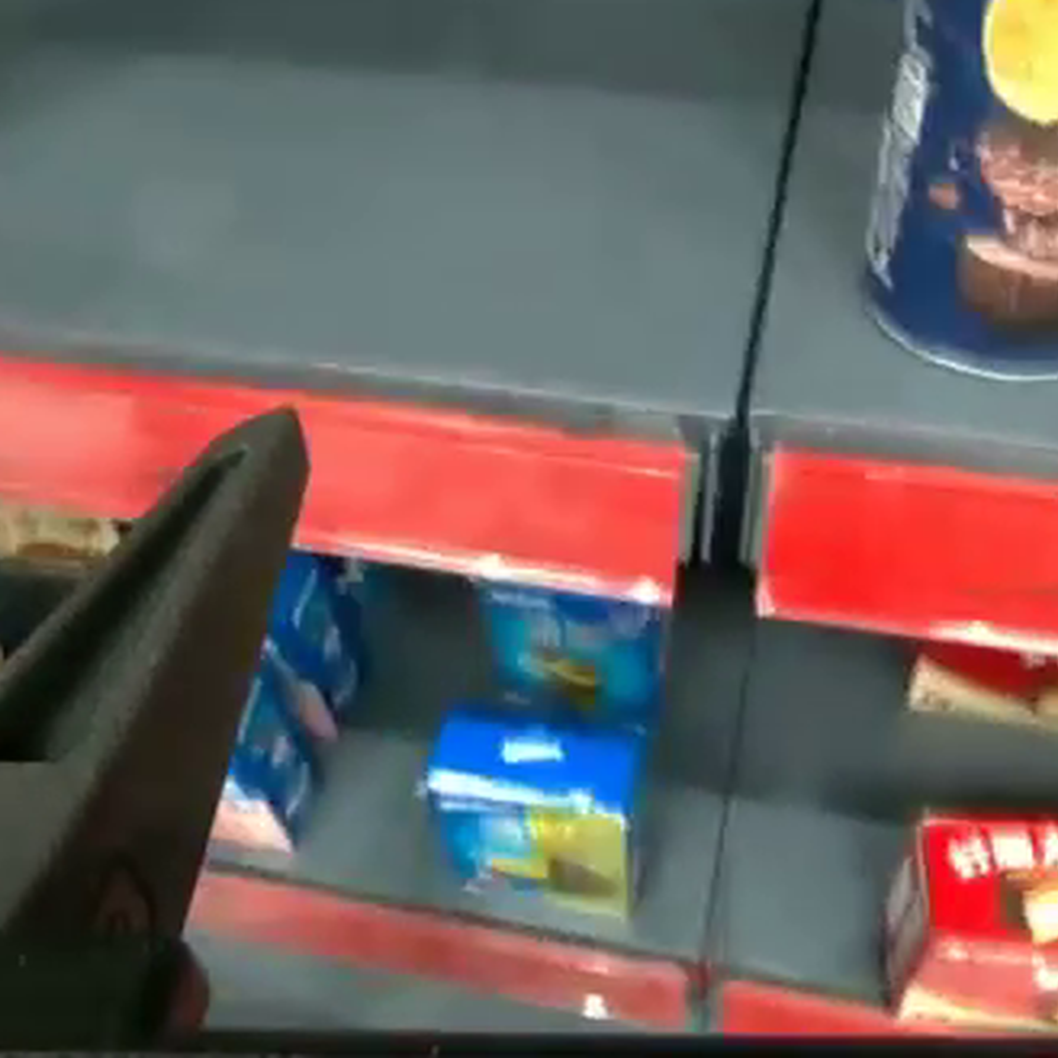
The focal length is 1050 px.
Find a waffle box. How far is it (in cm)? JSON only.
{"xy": [529, 779], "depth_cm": 48.1}
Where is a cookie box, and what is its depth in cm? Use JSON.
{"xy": [577, 641], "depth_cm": 56.6}
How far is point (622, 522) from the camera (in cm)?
25.6
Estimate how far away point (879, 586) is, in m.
0.247
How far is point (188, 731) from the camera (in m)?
0.089
